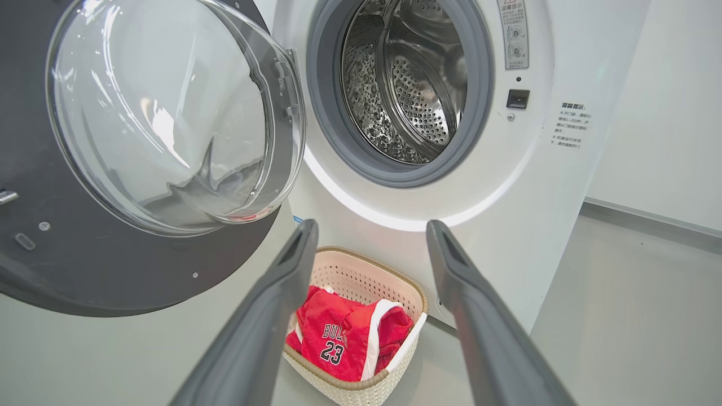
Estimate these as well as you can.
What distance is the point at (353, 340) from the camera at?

From where the picture was taken, the point at (353, 340) is about 44.3cm away.

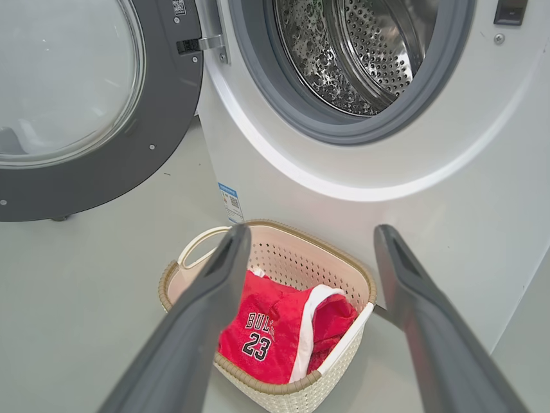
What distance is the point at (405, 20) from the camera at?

From where the picture was taken, the point at (405, 20) is about 62.4cm away.

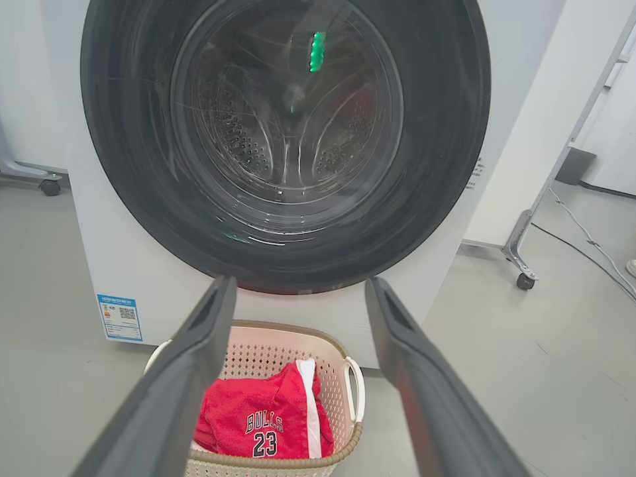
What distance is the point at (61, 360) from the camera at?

From where the picture was taken, the point at (61, 360) is about 48.2cm away.

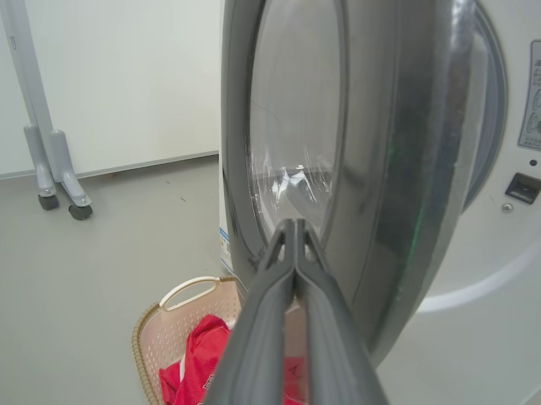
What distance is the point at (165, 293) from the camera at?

From where the picture was taken, the point at (165, 293) is about 62.4cm away.

